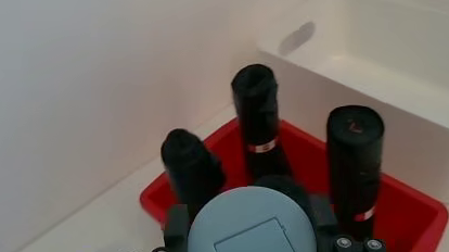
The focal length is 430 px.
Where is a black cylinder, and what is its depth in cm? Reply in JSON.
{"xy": [354, 126], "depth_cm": 33.6}
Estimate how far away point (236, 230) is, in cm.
16.9
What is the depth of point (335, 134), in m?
0.332
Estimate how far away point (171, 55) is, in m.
0.520
